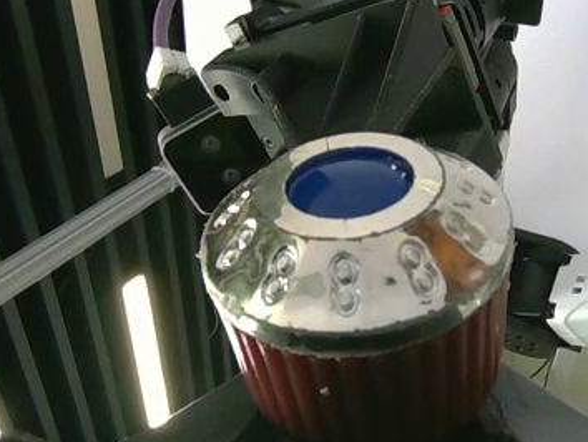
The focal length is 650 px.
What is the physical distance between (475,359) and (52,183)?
239.4cm

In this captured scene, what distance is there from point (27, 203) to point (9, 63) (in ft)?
1.460

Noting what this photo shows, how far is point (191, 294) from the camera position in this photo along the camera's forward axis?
3.161 metres

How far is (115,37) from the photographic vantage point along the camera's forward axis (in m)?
2.360

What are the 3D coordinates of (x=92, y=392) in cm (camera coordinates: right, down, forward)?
(-87.0, 75.2, 294.6)

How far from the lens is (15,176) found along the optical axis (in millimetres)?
2179

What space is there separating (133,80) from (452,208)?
2.512 metres

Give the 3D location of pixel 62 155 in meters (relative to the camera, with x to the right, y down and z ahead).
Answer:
(-0.780, -0.222, 2.346)

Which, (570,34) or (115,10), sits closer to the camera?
(570,34)

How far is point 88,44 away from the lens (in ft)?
7.399

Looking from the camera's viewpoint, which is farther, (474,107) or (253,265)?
(474,107)

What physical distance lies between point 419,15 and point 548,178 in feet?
2.028

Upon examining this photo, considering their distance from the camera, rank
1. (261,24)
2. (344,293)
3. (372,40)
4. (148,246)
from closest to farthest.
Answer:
(344,293) < (372,40) < (261,24) < (148,246)

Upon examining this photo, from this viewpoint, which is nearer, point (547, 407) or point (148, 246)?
point (547, 407)

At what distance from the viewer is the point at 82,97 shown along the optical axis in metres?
2.266

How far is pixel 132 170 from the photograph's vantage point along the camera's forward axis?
2619mm

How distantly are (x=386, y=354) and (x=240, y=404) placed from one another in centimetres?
3.1

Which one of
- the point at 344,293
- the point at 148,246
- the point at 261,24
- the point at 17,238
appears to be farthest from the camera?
the point at 148,246

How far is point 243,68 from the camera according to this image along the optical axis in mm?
239

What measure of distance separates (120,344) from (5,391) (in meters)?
0.505

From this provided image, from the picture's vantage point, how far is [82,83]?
2252mm

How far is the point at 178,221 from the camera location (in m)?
2.917

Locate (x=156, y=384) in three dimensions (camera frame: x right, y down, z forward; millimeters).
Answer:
(-634, 770, 3138)
